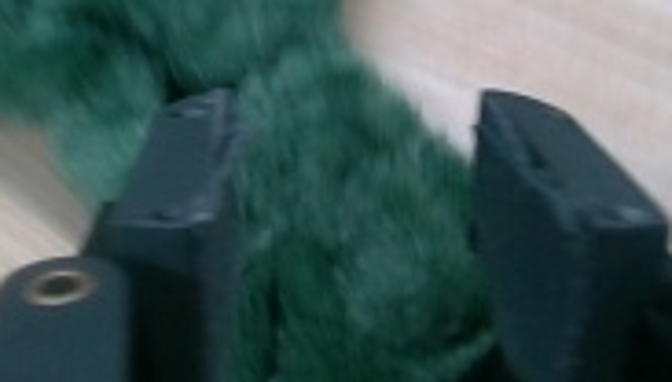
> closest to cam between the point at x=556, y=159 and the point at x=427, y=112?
the point at x=556, y=159
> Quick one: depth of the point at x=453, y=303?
approx. 4.6 in
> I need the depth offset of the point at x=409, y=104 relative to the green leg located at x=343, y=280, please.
approx. 0.8 in
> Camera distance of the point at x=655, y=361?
approx. 2.9 in
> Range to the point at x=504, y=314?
approx. 3.7 in
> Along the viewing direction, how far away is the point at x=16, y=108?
approx. 6.5 in
